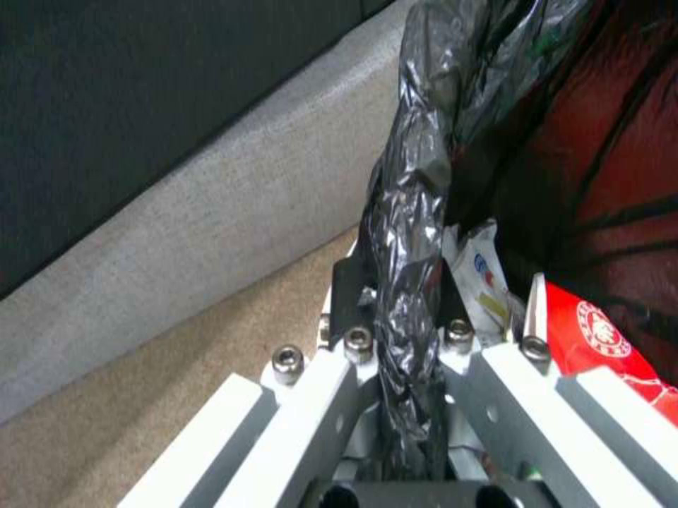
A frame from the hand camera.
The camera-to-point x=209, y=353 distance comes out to thirty-eight centimetres.
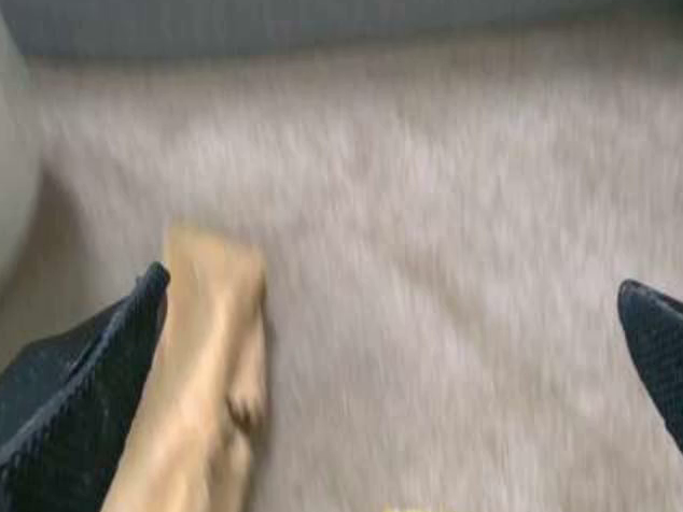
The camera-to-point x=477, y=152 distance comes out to forty-four centimetres.
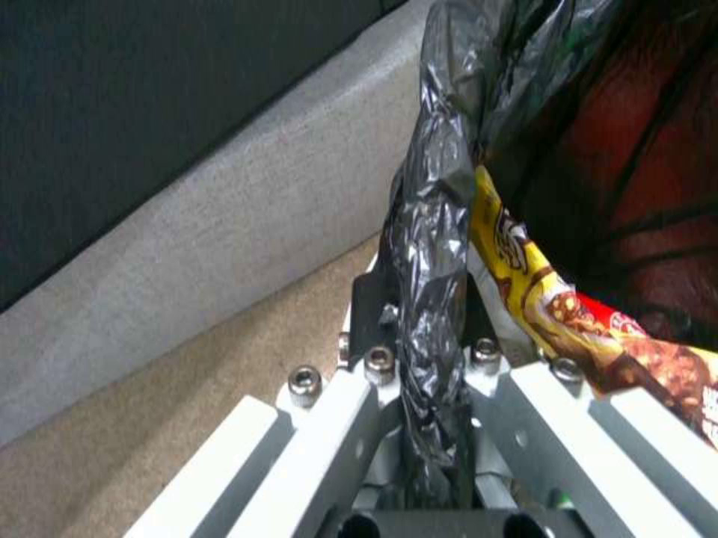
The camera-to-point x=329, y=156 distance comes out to thirty-one centimetres.
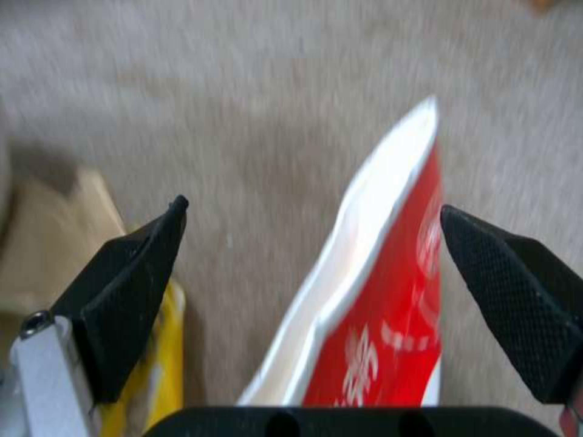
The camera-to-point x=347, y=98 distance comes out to twenty-seven centimetres.
